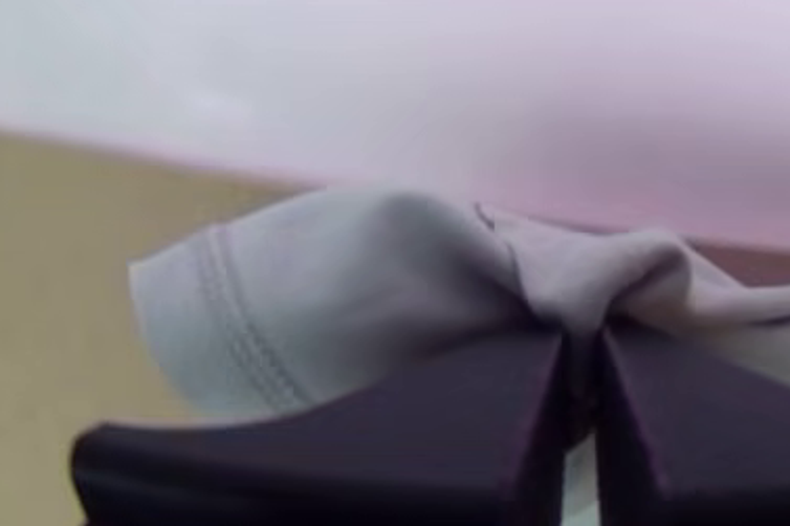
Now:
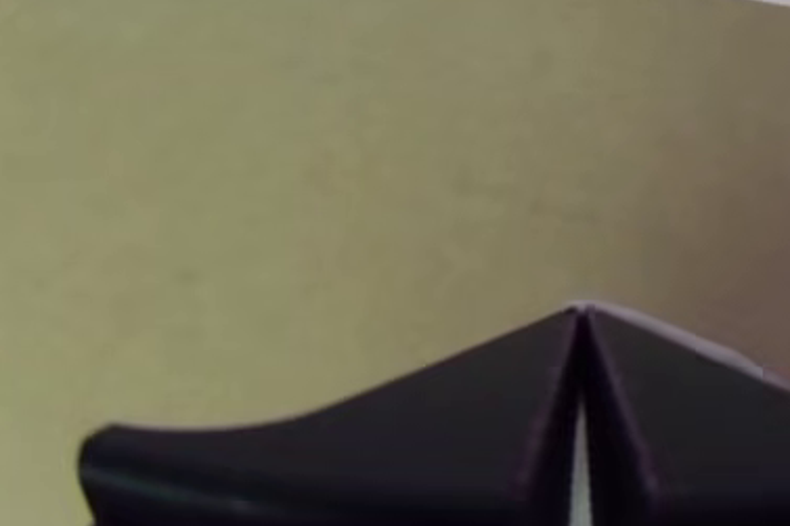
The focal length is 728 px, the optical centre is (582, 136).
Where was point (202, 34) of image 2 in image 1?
[16, 230]
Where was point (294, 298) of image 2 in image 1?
[100, 422]
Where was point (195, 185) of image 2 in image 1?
[30, 347]
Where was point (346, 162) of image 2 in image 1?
[119, 333]
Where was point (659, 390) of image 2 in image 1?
on the gripper
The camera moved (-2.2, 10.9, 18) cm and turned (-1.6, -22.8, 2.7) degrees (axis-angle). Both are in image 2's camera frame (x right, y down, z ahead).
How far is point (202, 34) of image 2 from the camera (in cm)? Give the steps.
Match in image 1: (16, 230)
Lens distortion: too large to triangulate
Depth by eye ≈ 29.3 cm
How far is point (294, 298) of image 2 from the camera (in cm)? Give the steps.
Match in image 1: (100, 422)
Lens distortion: too large to triangulate
Depth by eye ≈ 23.2 cm
